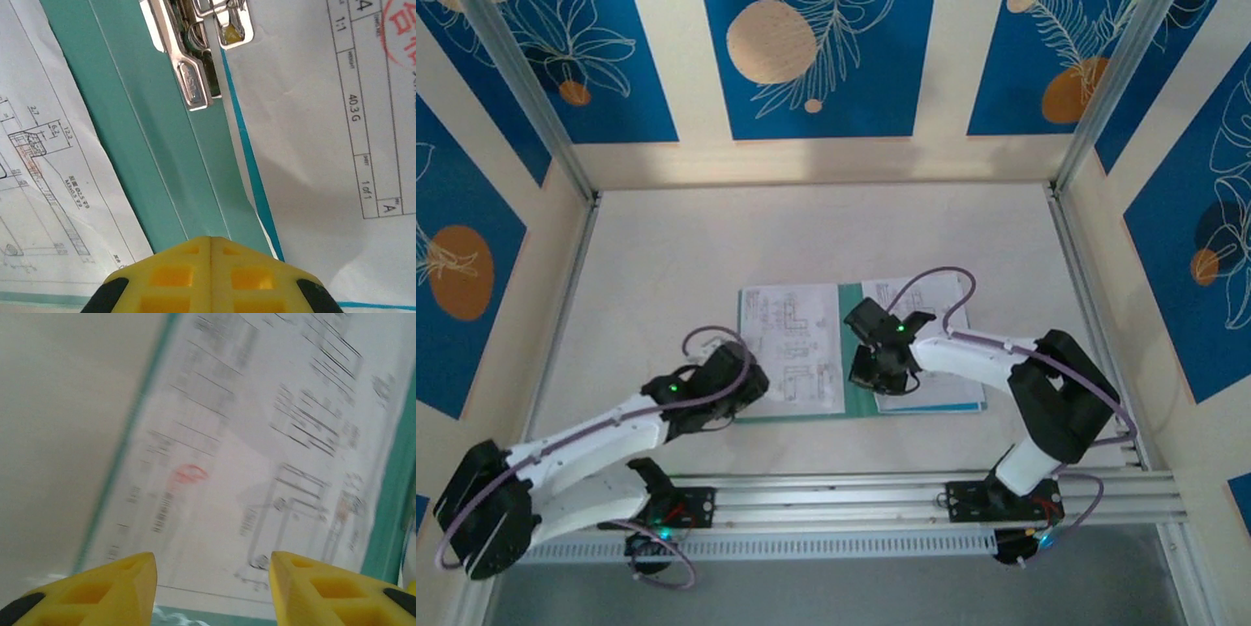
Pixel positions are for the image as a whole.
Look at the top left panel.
**What's the spatial distance between the metal clip @ (197, 67) and the spot at pixel (54, 272)? A rough figure will do.**
Straight line: 6 inches.

**which of the metal clip @ (197, 67) and the spot at pixel (139, 229) does the camera see from farther away**
That's the spot at pixel (139, 229).

**Which lies at the greater depth: the spot at pixel (54, 272) or the blue edge strip @ (253, 175)?**
My answer is the spot at pixel (54, 272).

**In this picture, how far from the camera is the spot at pixel (286, 27)? A rough figure will do.**
Roughly 3 inches from the viewpoint.

**Please report the distance between the lens and the spot at pixel (145, 120). A rough figure will do.**
4 inches.

